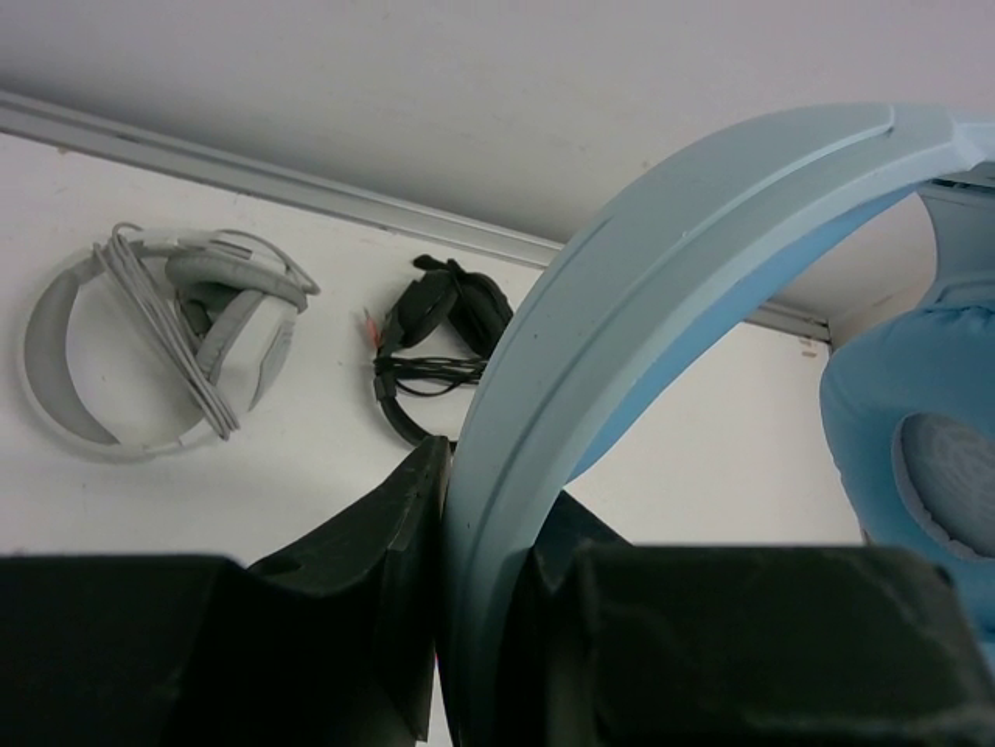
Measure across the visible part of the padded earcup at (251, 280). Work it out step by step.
Actual size ~ 10.9 cm
Opposite edges: (165, 268), (300, 288)
Size in the image = sqrt((300 - 165)**2 + (288 - 268)**2) = 136 px
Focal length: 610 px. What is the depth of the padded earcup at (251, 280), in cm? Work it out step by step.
Distance = focal length * actual size / size in the image = 610 * 10.9 / 136 = 48.9 cm
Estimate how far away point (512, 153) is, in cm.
66.1
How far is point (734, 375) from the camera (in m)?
0.827
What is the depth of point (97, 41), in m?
0.541
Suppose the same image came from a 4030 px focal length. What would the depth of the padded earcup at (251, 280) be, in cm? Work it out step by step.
Distance = focal length * actual size / size in the image = 4030 * 10.9 / 136 = 323.0 cm
